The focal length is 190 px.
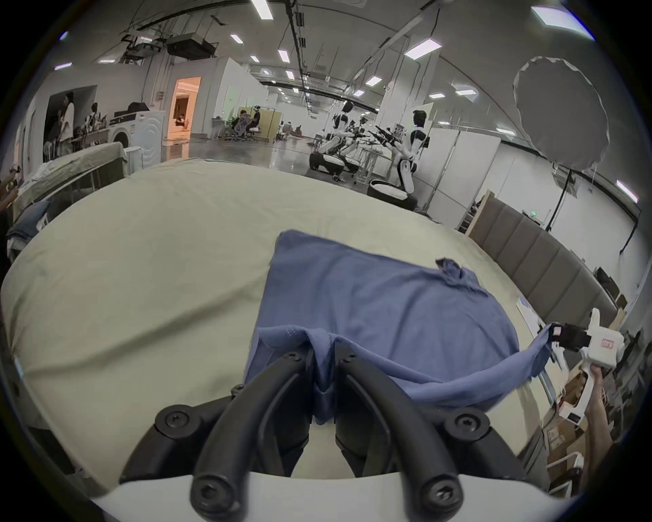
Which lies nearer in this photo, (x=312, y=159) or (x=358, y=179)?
(x=312, y=159)

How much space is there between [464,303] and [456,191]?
119.30 inches

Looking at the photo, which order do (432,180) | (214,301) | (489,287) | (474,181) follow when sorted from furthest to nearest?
(432,180) → (474,181) → (489,287) → (214,301)

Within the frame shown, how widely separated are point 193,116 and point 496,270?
8484mm

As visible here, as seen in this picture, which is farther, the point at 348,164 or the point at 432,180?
the point at 348,164

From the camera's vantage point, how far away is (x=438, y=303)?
0.374 m

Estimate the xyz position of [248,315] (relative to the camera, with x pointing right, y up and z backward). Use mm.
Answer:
(-101, -70, -232)

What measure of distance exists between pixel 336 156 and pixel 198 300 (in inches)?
163.92

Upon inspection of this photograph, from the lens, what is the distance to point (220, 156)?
11.175ft

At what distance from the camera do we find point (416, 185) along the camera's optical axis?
12.072ft

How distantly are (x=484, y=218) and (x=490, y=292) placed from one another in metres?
0.799

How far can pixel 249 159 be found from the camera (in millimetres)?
3556

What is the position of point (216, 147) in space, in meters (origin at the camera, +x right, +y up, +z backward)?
(-3.075, 3.199, -4.194)

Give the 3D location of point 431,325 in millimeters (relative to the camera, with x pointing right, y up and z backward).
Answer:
(194, -117, -308)

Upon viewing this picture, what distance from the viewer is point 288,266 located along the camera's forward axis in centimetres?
32.6

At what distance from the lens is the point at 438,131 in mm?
2965

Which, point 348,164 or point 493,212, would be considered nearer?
point 493,212

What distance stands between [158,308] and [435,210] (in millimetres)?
3728

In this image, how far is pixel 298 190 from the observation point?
0.725 m

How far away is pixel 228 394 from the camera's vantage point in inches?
5.79

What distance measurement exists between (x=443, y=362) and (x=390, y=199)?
8.263 ft

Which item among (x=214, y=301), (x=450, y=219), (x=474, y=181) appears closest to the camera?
(x=214, y=301)

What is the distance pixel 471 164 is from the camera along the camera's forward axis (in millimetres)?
2172
